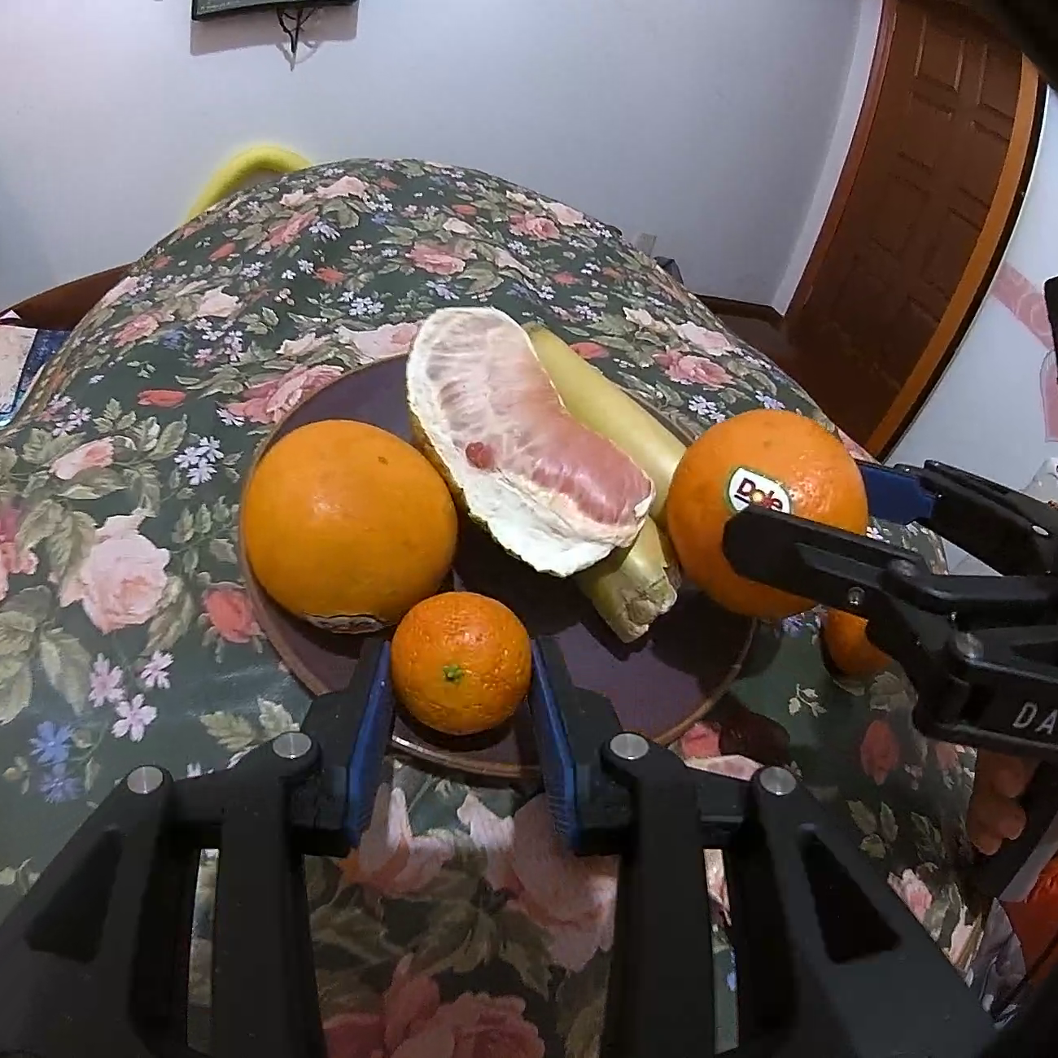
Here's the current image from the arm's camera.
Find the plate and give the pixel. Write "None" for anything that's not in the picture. (x=706, y=699)
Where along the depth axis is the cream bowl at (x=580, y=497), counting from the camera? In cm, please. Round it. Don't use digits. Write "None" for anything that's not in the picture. None
